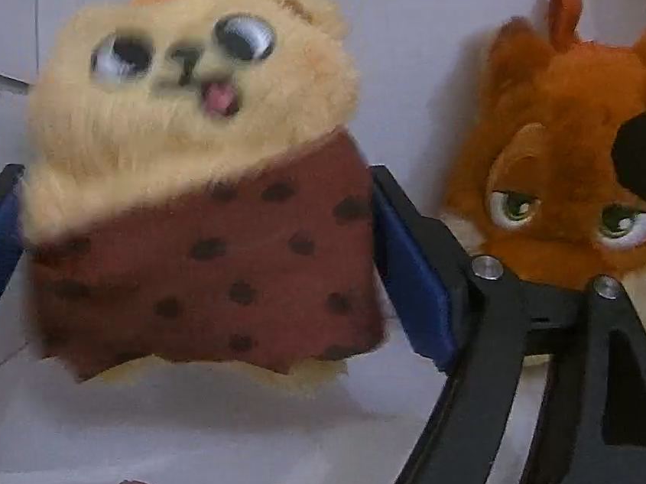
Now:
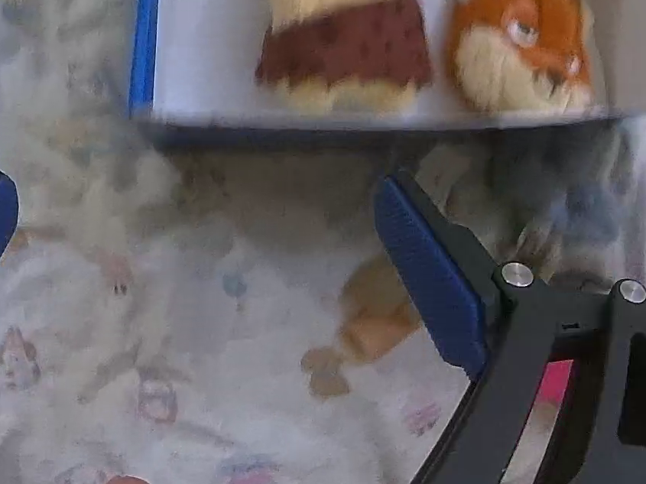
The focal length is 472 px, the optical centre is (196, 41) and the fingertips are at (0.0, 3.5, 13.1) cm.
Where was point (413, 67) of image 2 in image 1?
[321, 328]
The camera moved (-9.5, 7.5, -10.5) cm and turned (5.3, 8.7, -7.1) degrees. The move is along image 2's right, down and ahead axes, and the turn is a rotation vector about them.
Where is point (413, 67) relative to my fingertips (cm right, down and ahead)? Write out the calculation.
Same point in image 1: (321, 328)
Lens distortion: large, but it mostly cancels out here
With the camera's turn undone = (321, 328) rotated by (-5.3, -8.7, 7.1) degrees = (212, 393)
Disparity in y = 393 - 67 = 326 px
Pixels from centre = 393 - 41 = 352 px
Depth = (focal length × move down - pixels from centre × move ahead) / disparity = (472 × 7.5 - 352 × (-10.5)) / 326 = (3540 - (-3696)) / 326 = 7236 / 326 = 22.2 cm
Right of the camera ≈ 11.1 cm
Down from the camera ≈ 1.3 cm
From the fingertips = (right, down, depth) - fingertips = (11.1, 1.3, 22.2) - (0.0, 3.5, 13.1) = (11.1, -2.2, 9.1) cm
Between the fingers? no
